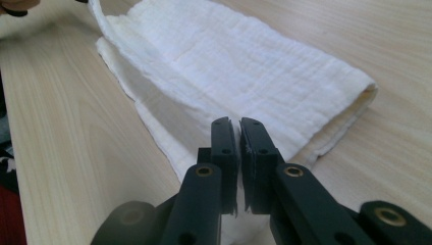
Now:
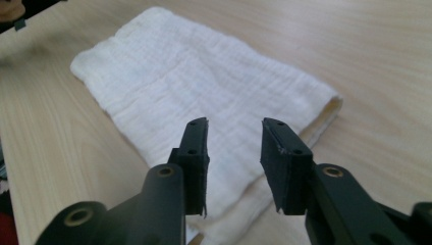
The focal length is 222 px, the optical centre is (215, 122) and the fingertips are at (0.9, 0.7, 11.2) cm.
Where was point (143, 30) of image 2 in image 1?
[156, 9]
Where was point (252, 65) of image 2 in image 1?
[275, 48]
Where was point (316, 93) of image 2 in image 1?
[351, 79]
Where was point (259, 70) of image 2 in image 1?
[283, 53]
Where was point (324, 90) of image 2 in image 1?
[360, 76]
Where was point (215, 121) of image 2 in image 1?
[231, 105]
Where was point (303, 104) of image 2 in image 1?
[334, 90]
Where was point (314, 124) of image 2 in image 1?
[342, 114]
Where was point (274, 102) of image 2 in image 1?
[300, 87]
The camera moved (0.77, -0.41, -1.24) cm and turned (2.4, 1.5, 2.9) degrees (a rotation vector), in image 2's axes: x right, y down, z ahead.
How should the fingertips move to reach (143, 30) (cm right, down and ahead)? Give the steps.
In image 1: (156, 9)
Lens distortion: small
Without the rotation = (156, 9) rotated by (-2.4, -1.5, -2.9) degrees = (146, 23)
Shift in y = 23 - 30 = -7 px, too small to triangulate
Estimated depth: about 29.7 cm
Right of the camera: about -9.8 cm
Down from the camera: about -12.4 cm
Offset = (right, down, depth) - fingertips = (-9.8, -12.4, 29.7) - (0.9, 0.7, 11.2) = (-10.7, -13.1, 18.5) cm
Would the fingertips close on that exact spot? no
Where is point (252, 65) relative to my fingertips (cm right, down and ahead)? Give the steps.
In image 1: (275, 48)
Lens distortion: small
Without the rotation = (275, 48) rotated by (-2.4, -1.5, -2.9) degrees = (265, 56)
Shift in x = 265 - 252 = 13 px
Pixels from centre = 265 - 215 = 50 px
Depth = (focal length * move right - pixels from centre * move ahead) / shift = (222 * 0.77 - 50 * (-1.24)) / 13 = (170.94 - (-62)) / 13 = 232.94 / 13 = 17.9 cm
Right of the camera = (x - centre x) * depth / focal length = (252 - 215) * 17.9 / 222 = 3.0 cm
Down from the camera = (y - centre y) * depth / focal length = (65 - 122) * 17.9 / 222 = -4.6 cm
Offset = (right, down, depth) - fingertips = (3.0, -4.6, 17.9) - (0.9, 0.7, 11.2) = (2.1, -5.3, 6.7) cm
Would the fingertips close on that exact spot? no
